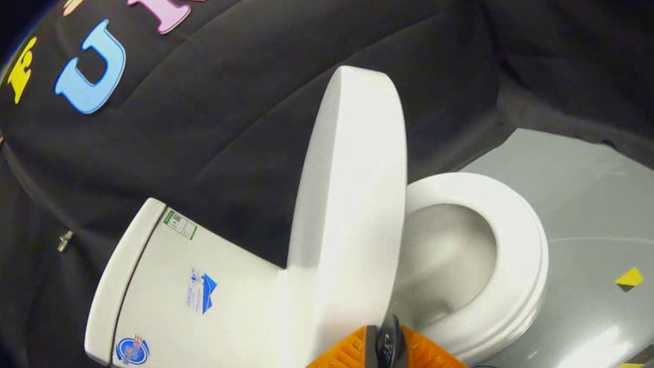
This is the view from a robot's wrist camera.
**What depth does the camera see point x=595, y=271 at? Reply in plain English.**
40.2 centimeters.

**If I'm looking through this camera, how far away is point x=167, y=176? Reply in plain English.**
The depth is 78.9 centimeters.

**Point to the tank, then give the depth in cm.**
x=192, y=315, 33.7 centimeters

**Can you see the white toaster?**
No

